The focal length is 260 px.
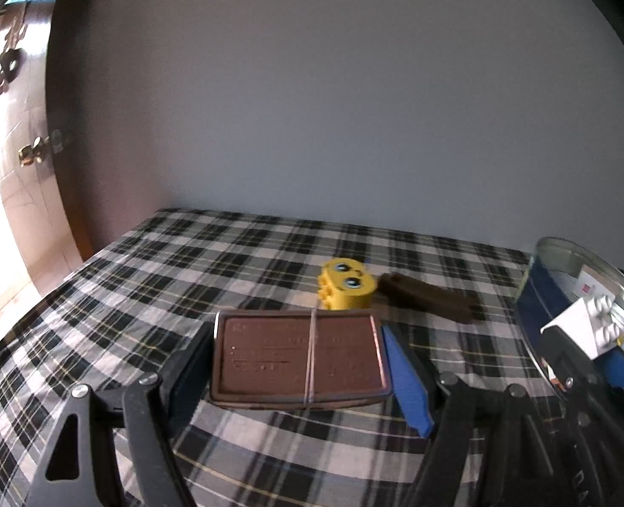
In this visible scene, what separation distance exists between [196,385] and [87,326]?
0.221 metres

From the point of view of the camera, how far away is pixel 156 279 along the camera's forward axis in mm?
266

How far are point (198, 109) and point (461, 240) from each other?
0.480m

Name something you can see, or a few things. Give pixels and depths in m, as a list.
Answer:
- brown case [300, 358]: 0.097 m

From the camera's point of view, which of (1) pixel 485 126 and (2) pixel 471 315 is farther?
(1) pixel 485 126

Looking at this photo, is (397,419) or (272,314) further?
(397,419)

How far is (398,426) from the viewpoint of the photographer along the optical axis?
0.444 ft

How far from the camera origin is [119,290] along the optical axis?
0.241 metres

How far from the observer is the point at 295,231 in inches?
14.68

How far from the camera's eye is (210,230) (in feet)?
1.233

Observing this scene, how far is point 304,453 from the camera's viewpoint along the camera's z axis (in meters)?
0.121

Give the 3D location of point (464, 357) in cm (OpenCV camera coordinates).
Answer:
(13.0, 8.7, 18.0)

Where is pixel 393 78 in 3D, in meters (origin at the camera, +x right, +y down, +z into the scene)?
(0.113, -0.235, 0.279)

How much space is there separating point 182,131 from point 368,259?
14.96 inches

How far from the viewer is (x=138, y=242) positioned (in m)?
0.344

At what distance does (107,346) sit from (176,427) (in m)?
0.185

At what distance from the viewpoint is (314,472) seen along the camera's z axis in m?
0.110

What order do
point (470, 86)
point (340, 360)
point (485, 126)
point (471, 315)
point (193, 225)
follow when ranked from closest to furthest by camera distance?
point (340, 360), point (471, 315), point (470, 86), point (485, 126), point (193, 225)
